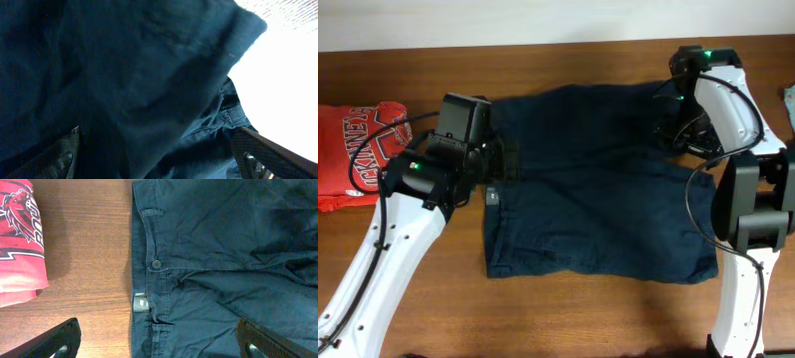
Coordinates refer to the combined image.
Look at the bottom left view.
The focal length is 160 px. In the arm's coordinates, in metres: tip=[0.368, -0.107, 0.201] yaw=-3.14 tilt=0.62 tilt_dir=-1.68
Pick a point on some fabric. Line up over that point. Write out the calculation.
Fabric: pixel (223, 253)
Going straight down, the gripper lands at: (150, 304)
Error right in the picture ≈ 0.145 m
Error up in the picture ≈ 0.100 m
Picture right, in the arm's axes = (cos(yaw), sin(yaw)) = (cos(-3.14), sin(-3.14)) = (-1.000, -0.002)
Picture up, in the arm's axes = (-sin(yaw), cos(yaw)) = (0.002, -1.000)
Move = error right × picture right + error up × picture up = 0.145 × (-1.000, -0.002) + 0.100 × (0.002, -1.000) = (-0.145, -0.100) m
New position = tip + move = (0.368, -0.107) + (-0.145, -0.100) = (0.223, -0.207) m
Distance to move = √((-0.145)² + (-0.100)²) = 0.176 m
Lined up before the move (within 0.02 m)? 0.176 ≥ 0.02, so no
